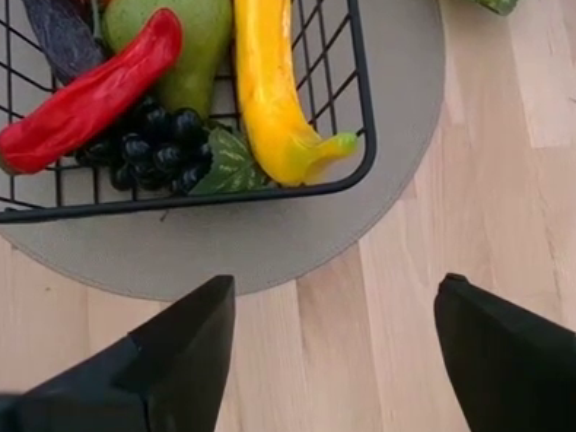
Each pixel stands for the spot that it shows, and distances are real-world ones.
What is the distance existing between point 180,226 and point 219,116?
0.084 meters

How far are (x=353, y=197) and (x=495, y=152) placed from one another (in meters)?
0.120

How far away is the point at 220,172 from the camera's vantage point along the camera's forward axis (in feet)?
0.882

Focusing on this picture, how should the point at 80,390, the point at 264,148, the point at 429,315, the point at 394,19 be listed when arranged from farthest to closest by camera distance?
the point at 394,19
the point at 429,315
the point at 264,148
the point at 80,390

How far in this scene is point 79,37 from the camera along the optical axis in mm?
285

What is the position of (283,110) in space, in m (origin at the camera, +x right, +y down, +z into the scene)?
(-0.002, -0.058, 0.259)

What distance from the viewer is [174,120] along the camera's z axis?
0.272 meters

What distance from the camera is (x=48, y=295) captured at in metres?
0.311

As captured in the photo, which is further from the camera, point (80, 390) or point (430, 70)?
point (430, 70)

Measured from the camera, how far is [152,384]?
0.201 ft

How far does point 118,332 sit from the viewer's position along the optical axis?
31.1 cm

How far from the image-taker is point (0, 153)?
0.875 ft

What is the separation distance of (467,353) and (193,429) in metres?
0.052

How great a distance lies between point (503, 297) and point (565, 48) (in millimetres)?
213

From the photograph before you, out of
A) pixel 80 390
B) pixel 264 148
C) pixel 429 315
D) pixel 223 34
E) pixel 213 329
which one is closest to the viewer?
pixel 80 390

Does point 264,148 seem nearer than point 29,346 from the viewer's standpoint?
Yes

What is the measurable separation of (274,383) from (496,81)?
286 mm

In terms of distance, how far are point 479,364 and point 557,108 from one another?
14.20 inches

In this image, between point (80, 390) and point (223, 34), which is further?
point (223, 34)

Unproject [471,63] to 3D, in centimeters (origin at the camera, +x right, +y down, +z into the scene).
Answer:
(14.6, -12.1, 37.3)

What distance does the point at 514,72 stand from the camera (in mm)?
376

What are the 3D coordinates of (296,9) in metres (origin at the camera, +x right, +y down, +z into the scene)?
(0.007, -0.156, 0.357)

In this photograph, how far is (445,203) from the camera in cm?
34.9
